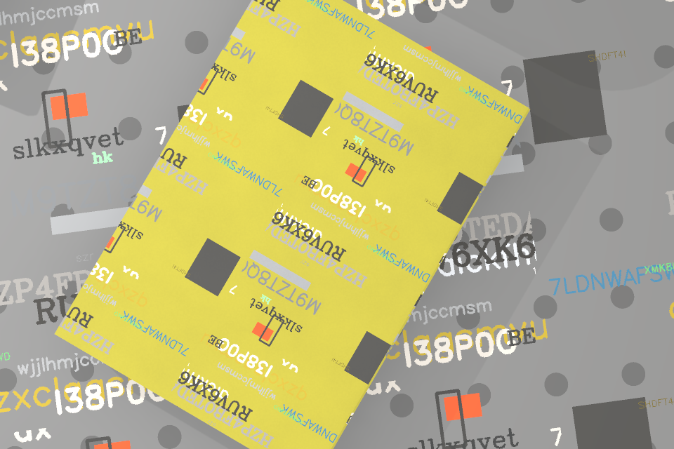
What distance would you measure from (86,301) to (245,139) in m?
0.106

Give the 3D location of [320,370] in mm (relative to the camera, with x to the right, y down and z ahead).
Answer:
(-8, 68, 487)

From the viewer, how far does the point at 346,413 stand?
0.487 m

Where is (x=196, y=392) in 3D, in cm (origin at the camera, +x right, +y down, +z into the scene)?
(-6.5, 7.8, 48.7)

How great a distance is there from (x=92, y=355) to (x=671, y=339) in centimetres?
27.7

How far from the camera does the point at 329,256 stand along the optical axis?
48.9 centimetres

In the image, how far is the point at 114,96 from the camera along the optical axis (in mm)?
512

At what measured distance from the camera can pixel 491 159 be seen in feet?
1.609

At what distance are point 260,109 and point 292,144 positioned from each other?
0.074 feet

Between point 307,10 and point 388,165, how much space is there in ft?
0.271

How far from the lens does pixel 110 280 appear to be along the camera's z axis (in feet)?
1.604

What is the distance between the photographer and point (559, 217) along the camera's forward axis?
0.510m

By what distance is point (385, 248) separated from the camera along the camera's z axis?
489 mm

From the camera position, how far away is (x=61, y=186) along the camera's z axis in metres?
0.511

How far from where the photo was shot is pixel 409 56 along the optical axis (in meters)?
0.492

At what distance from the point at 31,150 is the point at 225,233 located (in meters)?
0.107

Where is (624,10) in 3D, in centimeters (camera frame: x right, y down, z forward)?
(14.1, -10.5, 51.4)

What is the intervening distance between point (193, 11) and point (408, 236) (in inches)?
6.03
